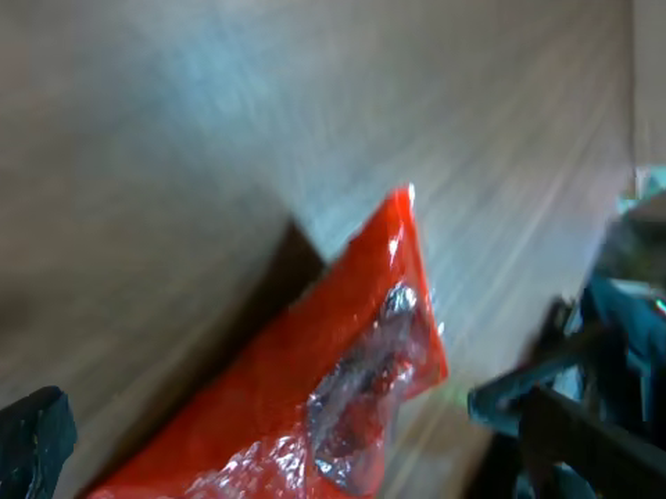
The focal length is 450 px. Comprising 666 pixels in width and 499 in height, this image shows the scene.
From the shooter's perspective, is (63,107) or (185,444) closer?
(63,107)

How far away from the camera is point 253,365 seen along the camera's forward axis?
14.5 cm

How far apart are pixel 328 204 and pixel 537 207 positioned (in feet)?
0.88

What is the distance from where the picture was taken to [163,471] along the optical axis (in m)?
0.12

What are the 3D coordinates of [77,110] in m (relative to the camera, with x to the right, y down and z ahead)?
(-0.065, -0.036, 0.109)

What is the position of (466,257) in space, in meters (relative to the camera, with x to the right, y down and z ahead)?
(0.085, 0.005, 0.295)

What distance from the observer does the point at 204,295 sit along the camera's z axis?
14.5 cm

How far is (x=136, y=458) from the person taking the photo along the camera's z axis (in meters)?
0.13

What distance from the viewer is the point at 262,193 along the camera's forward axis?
0.16 meters

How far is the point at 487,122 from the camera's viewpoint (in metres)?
0.30

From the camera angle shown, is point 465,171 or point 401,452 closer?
point 401,452

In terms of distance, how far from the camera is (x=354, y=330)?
0.15 meters

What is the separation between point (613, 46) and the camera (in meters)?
0.54

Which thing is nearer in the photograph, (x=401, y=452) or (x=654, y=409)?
(x=654, y=409)

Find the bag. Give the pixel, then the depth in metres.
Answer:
(323, 374), 0.142 metres

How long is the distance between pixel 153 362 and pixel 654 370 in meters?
0.21

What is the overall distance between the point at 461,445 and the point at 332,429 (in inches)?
8.25

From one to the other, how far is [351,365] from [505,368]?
261mm
